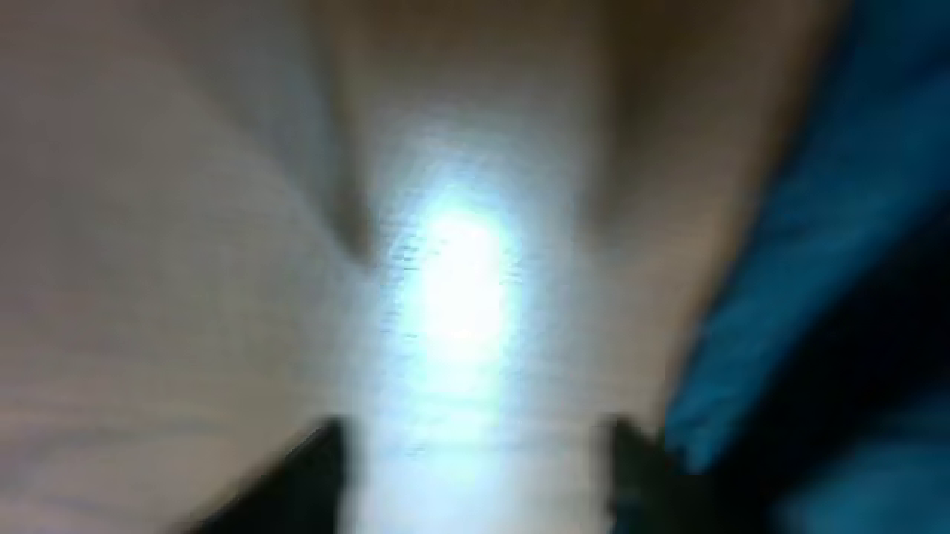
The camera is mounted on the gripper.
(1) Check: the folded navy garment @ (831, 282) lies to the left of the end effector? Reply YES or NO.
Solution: NO.
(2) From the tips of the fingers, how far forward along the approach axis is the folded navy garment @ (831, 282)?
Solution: 0.032m.
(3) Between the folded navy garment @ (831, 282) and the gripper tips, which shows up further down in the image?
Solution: The gripper tips.
